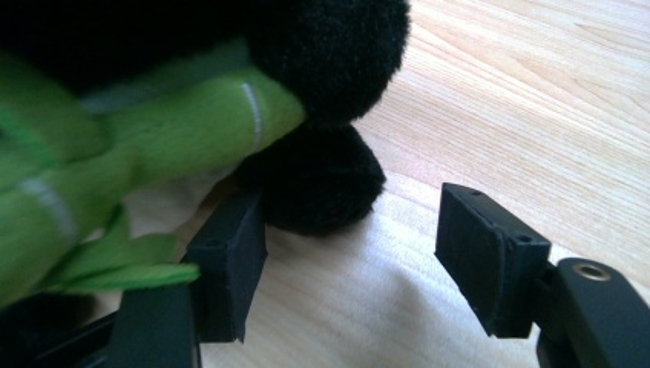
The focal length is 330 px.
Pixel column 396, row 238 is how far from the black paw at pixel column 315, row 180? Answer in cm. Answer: 4.0 cm
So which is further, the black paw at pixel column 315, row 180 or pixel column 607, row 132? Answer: pixel column 607, row 132
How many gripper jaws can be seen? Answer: Two gripper jaws can be seen.
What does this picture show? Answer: A plush toy with black fur and a green bamboo-like stalk sits on a light wooden surface, next to the two black jaws of a gripper.
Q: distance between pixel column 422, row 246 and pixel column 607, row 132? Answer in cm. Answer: 11.3 cm
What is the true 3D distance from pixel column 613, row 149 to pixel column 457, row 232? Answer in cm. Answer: 12.2 cm
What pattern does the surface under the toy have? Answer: It has a light wood grain pattern with fine streaks.
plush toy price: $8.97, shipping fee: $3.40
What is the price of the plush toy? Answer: $8.97
